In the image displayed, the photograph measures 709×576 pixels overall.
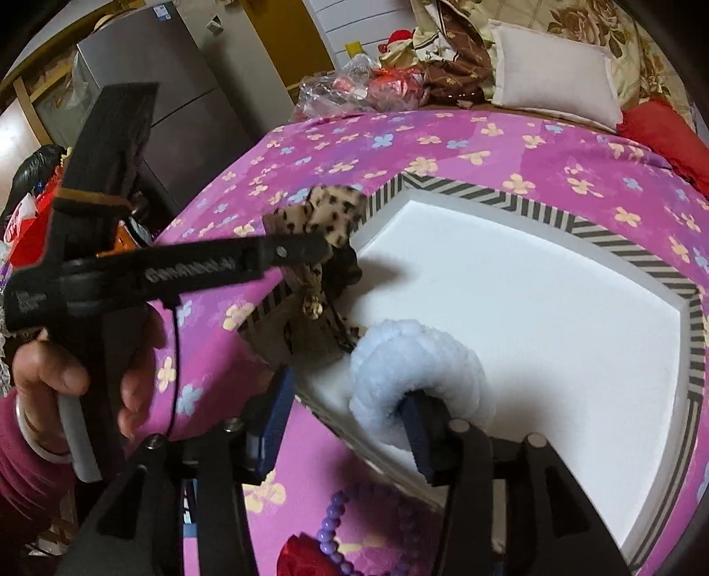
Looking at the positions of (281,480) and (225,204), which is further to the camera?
(225,204)

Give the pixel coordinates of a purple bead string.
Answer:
(332, 527)

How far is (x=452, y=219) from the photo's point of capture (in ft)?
0.785

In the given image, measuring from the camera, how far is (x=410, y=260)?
227mm

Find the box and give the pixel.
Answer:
[643,262]

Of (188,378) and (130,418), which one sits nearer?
(130,418)

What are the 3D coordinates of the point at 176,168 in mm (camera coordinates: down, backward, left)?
(-616, -955, 756)

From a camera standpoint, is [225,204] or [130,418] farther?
[225,204]

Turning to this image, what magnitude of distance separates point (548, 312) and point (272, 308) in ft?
0.694

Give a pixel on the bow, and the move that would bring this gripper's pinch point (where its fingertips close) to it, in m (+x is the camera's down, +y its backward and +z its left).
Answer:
(319, 283), offset (-0.049, -0.046, 0.016)

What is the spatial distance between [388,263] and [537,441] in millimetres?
191

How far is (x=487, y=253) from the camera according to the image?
20.2cm

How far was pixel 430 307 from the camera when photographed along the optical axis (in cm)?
19.3

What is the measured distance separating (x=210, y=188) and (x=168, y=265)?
2.206ft

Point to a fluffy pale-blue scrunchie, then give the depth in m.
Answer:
(416, 372), 0.092 m

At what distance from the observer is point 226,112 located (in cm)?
102.8

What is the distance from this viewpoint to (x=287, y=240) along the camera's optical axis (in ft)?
0.456

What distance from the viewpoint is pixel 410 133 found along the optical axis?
16.30 inches

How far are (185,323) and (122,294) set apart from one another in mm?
259

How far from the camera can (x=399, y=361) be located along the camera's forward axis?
94mm

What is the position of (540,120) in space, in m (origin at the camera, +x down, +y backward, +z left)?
(-0.354, -0.327, -0.386)
